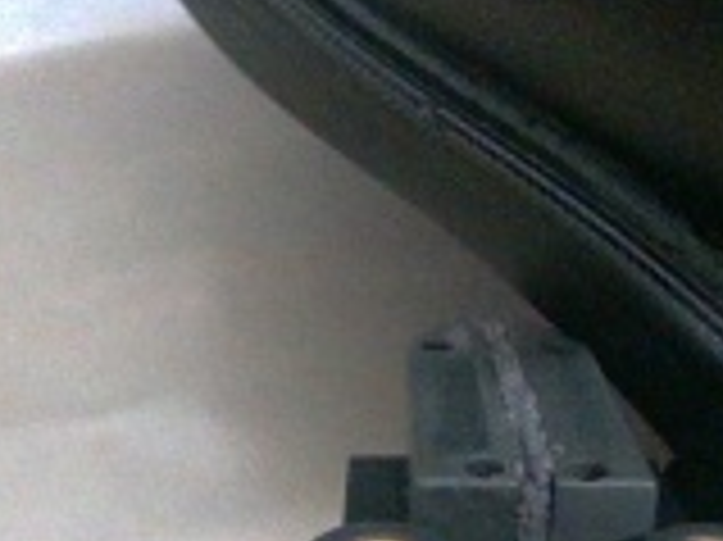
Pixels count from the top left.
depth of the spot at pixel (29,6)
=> 25.3 cm, roughly.
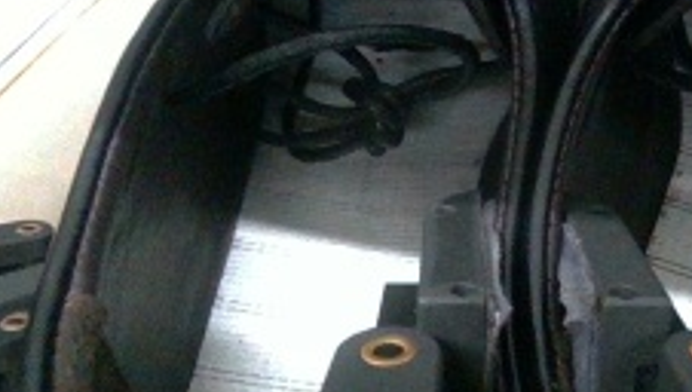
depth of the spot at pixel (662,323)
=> 7.4 cm, roughly.
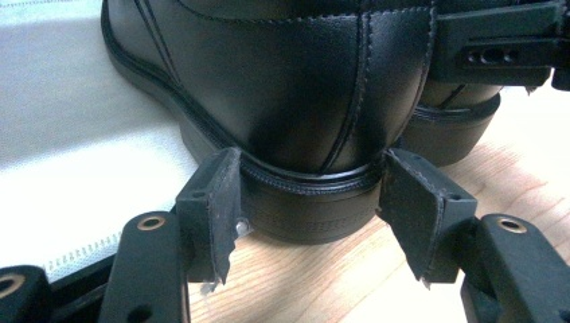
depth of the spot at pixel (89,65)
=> 18.6 cm, roughly.
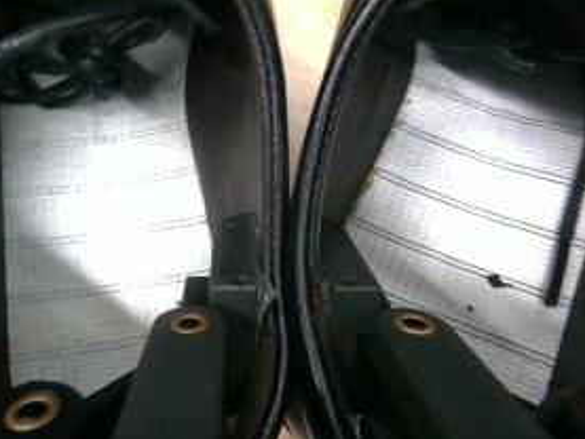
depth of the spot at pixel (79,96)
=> 18.5 cm, roughly.
